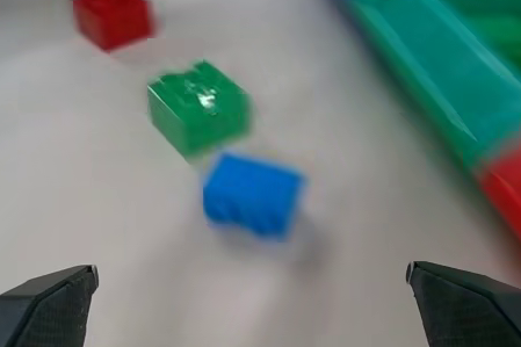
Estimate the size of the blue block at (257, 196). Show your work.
True span ≈ 3.3 cm
Opposite edges: (205, 181), (296, 208)
Apparent span = sqrt((296 - 205)^2 + (208 - 181)^2) = 95 px
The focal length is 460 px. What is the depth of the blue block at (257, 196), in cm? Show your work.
Distance from the camera = focal length * true span / apparent span = 460 * 3.3 / 95 = 16.0 cm
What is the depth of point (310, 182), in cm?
18.0
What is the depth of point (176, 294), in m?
0.147
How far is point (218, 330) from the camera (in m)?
0.140
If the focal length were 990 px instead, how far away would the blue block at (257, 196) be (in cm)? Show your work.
Distance from the camera = focal length * true span / apparent span = 990 * 3.3 / 95 = 34.4 cm
